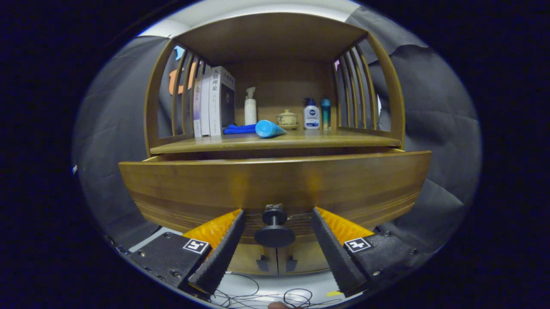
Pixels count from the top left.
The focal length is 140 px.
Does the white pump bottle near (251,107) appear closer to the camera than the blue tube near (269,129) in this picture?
no

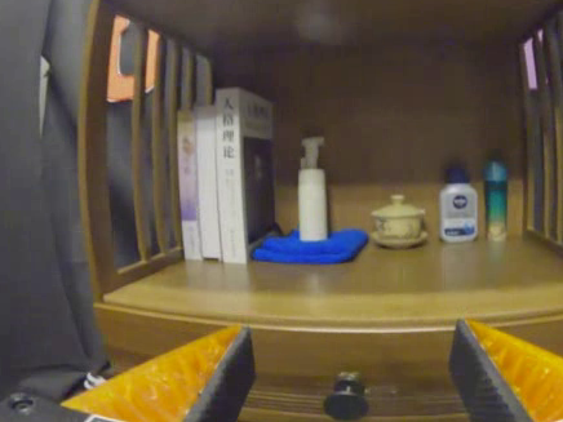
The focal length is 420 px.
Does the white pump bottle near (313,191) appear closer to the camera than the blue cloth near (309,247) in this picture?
no

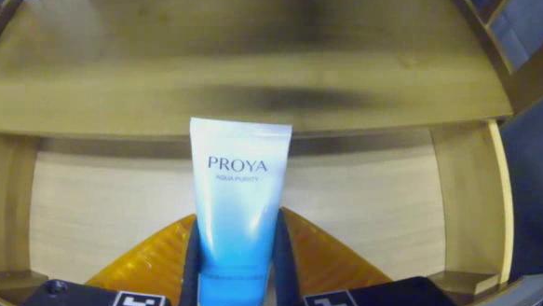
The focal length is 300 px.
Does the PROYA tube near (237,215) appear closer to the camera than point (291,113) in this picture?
yes

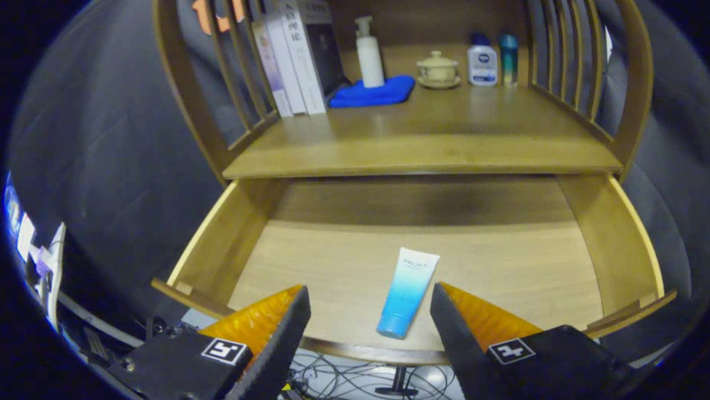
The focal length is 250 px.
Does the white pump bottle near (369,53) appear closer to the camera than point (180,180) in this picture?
yes

